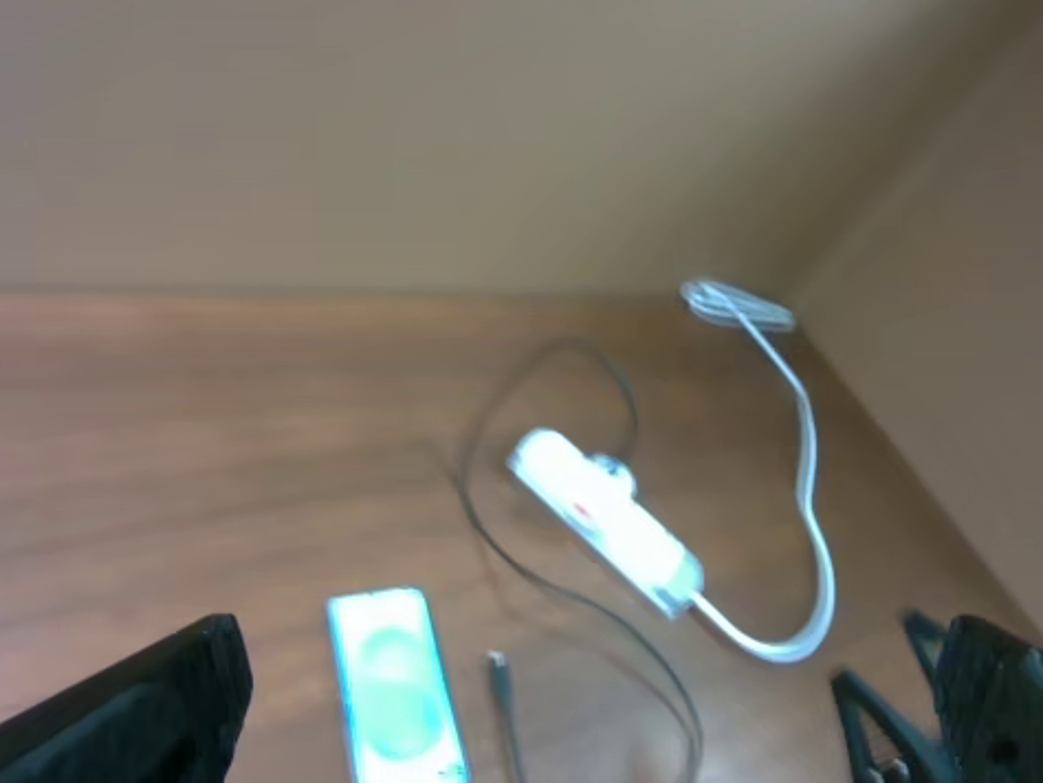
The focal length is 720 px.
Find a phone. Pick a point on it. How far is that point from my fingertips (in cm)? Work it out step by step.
Where the fingertips would meet: at (592, 650), depth: about 9.5 cm
Phone: at (401, 715), depth: about 48.4 cm
Ahead = object depth - fingertip depth = 48.4 - 9.5 = 38.9 cm
Right of the fingertips: about -13.4 cm
Down from the fingertips: about 18.3 cm
Distance = sqrt(ahead^2 + right^2 + down^2) = sqrt(38.9^2 + (-13.4)^2 + 18.3^2) = 45.0 cm
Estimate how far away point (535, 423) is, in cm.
73.4
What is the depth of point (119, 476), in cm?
50.8
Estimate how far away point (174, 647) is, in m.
0.08
